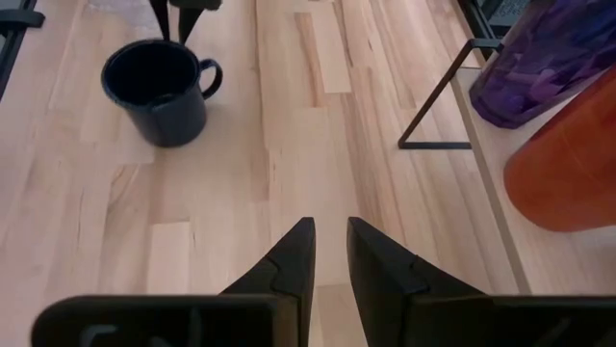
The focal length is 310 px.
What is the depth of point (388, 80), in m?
0.491
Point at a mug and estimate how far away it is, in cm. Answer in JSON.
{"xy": [152, 70], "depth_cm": 38.5}
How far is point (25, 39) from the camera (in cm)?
44.6
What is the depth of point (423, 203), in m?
0.406
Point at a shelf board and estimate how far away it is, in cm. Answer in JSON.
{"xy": [563, 263], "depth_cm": 23.4}
